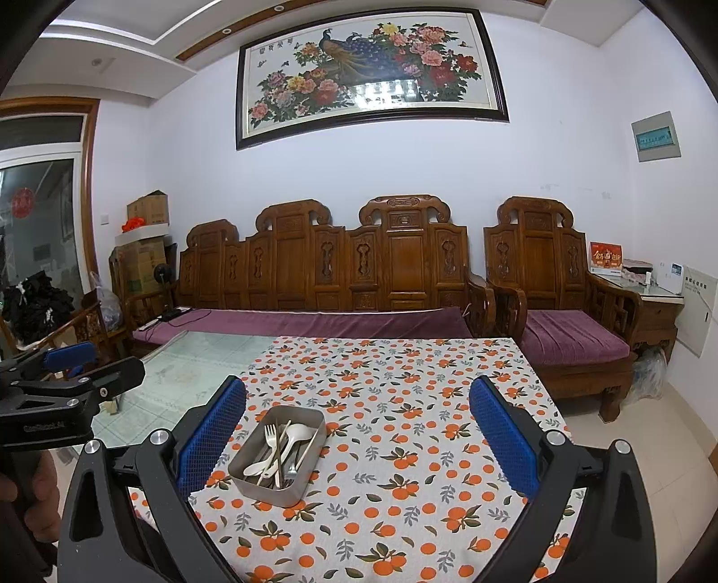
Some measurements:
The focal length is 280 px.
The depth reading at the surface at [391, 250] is 1.55 meters.
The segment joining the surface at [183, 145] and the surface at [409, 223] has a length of 1.99 meters.
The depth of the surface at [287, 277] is 1.70 meters.
